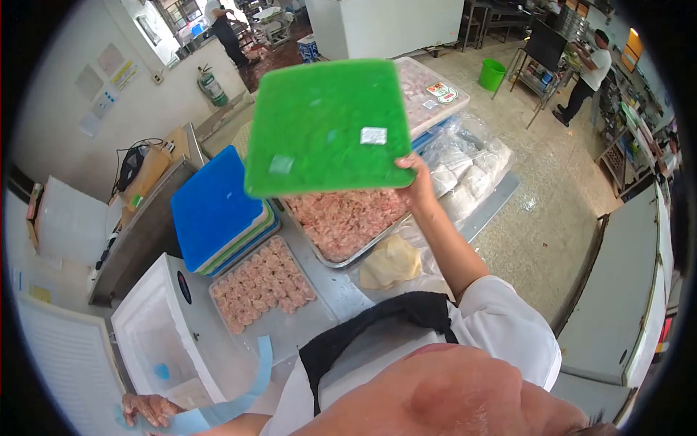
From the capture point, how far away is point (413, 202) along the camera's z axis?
37.3 cm

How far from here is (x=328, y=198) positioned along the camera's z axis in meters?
0.567

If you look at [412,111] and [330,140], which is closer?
[330,140]

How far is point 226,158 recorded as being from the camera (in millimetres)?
576

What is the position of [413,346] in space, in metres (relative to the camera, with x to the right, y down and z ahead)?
(0.080, 0.152, 0.230)

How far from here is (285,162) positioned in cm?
36.7

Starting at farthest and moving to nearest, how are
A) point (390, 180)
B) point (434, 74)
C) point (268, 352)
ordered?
point (434, 74), point (268, 352), point (390, 180)

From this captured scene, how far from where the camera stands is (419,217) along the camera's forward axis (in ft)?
1.251

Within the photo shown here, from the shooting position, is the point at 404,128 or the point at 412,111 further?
the point at 412,111

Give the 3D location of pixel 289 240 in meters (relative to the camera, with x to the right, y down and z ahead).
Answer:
(-0.160, 0.055, 0.606)

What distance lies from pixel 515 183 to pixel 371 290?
5.343 ft

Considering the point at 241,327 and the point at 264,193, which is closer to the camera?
the point at 264,193

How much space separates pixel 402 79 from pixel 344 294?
2.174 ft

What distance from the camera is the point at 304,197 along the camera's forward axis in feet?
1.918

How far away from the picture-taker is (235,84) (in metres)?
1.881

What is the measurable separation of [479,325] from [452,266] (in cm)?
17.9

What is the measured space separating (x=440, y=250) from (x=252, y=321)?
20.69 inches

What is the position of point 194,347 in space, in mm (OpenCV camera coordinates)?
(-441, 365, 451)

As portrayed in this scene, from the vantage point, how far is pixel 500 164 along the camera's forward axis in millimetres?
538

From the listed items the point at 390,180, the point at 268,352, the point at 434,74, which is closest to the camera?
the point at 390,180

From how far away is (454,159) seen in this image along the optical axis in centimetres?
57.2

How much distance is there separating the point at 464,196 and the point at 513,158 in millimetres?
291

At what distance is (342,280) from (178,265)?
0.586 m
